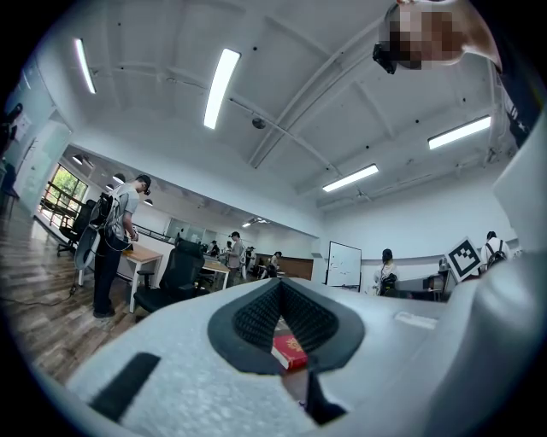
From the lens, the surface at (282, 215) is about 348.9cm away.
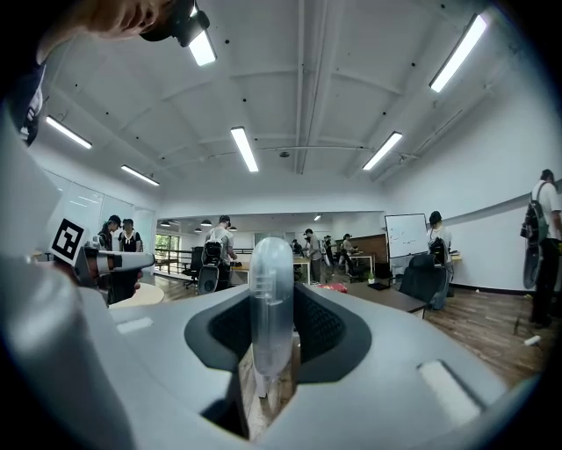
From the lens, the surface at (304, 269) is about 497.7cm away.
